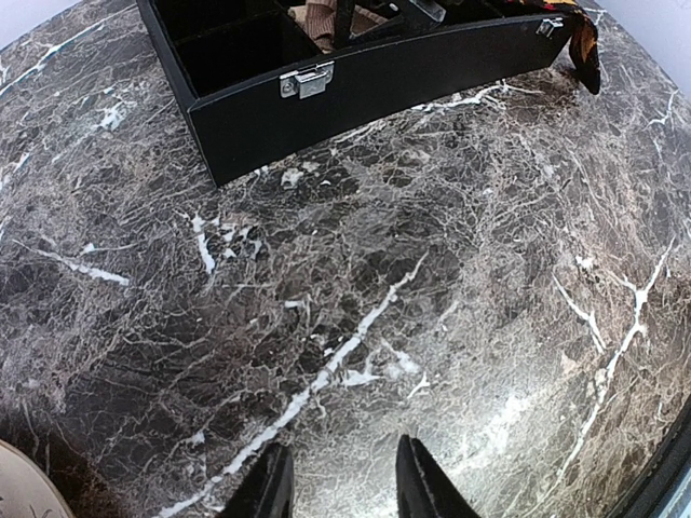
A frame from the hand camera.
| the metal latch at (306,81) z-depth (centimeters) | 18 |
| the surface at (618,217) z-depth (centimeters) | 25 |
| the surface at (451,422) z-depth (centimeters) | 19 |
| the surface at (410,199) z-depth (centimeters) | 24 |
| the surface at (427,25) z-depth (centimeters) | 19 |
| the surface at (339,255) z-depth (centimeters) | 22 |
